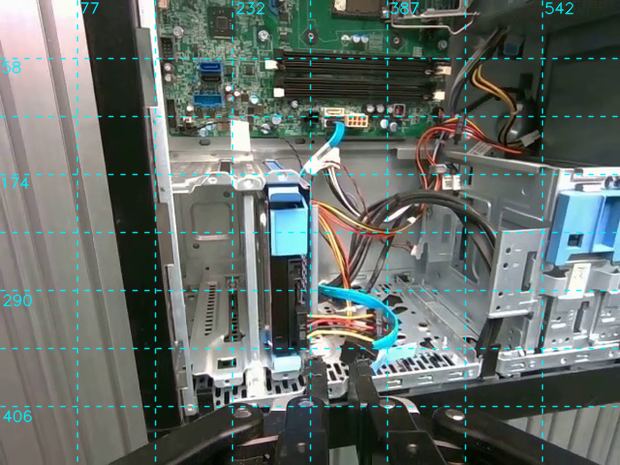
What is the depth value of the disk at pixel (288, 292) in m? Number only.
0.230
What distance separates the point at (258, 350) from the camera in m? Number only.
0.236
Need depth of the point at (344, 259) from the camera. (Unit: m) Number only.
0.318
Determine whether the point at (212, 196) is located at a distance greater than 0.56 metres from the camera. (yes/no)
No
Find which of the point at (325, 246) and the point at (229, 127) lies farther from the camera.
point at (325, 246)
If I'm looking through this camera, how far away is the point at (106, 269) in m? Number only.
0.358
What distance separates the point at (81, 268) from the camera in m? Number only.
0.354
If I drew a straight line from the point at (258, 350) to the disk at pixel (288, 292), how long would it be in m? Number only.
0.042
